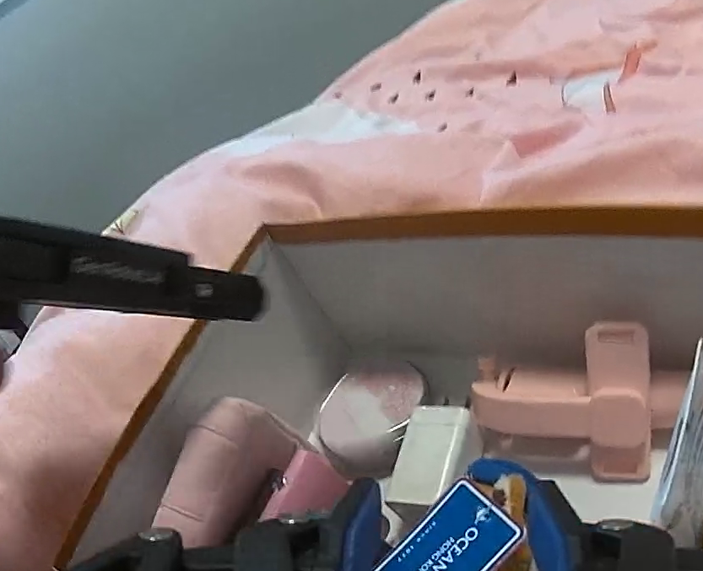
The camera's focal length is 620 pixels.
In this image, the depth of the pink phone holder located at column 616, row 406 is roughly ten inches.
Straight-line distance, the white charger block located at column 430, row 456 to point column 355, row 155: nine inches.
The camera sees the white tube located at column 692, row 452 at a depth of six inches.
Comparing point column 180, row 152 and the white charger block located at column 430, row 456, the more distant object is point column 180, row 152.
Of point column 587, row 62 and point column 355, row 155, the one sitting further away is point column 587, row 62.
distance from point column 587, row 62 to the white tube located at column 692, row 452 is roughly eighteen inches
